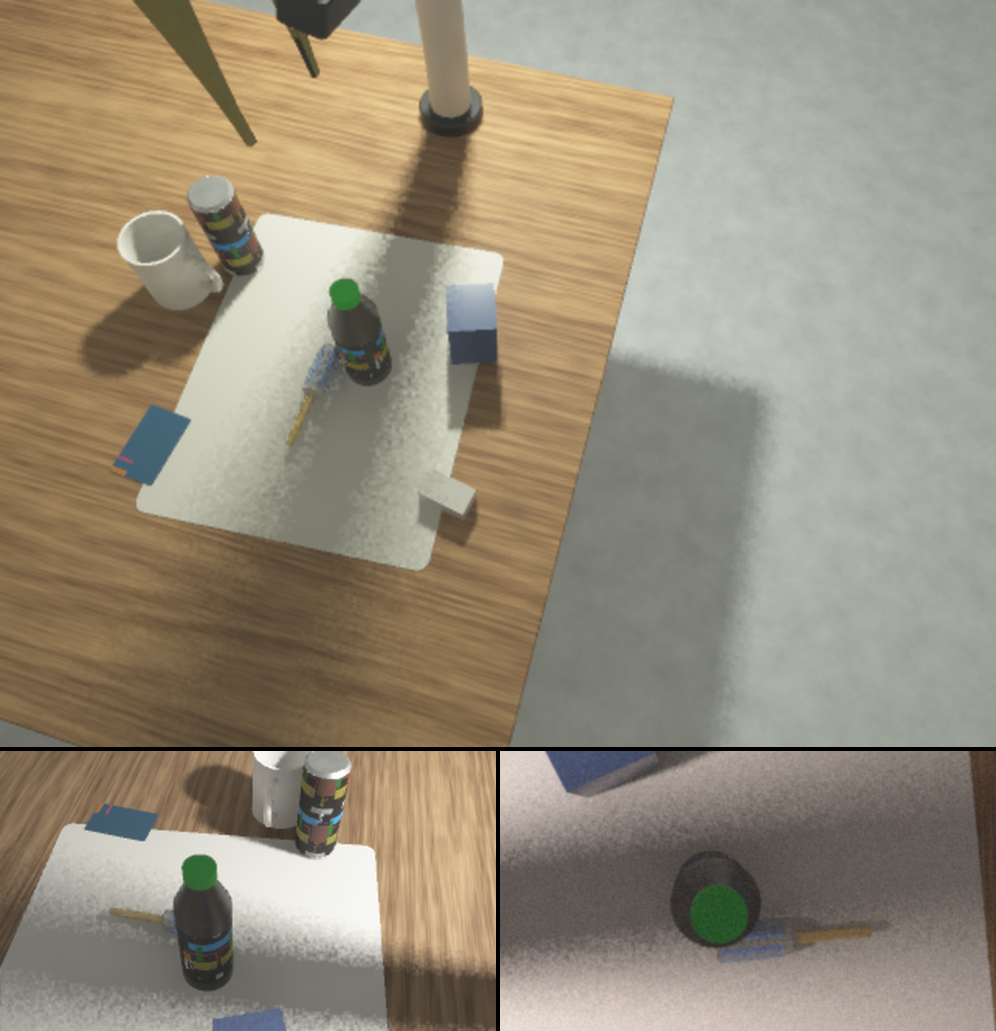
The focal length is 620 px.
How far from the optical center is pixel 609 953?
0.49 meters

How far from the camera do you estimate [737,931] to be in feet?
1.08

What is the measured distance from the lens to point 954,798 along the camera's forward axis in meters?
0.50

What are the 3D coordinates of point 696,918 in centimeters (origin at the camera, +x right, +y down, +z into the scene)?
(-2.7, 1.4, 32.7)

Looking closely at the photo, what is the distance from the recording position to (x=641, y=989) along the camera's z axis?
494 millimetres

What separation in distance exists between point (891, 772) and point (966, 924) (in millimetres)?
143

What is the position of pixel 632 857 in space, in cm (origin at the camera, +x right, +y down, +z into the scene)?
(-8.8, -2.6, 48.3)

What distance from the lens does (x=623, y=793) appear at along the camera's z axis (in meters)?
0.48

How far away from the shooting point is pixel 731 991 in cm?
50.1

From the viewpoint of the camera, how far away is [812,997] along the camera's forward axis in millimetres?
507

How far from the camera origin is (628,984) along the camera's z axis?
1.618ft

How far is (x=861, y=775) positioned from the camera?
491 millimetres

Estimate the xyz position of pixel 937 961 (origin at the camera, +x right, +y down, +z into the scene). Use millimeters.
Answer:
(161, 60, 513)
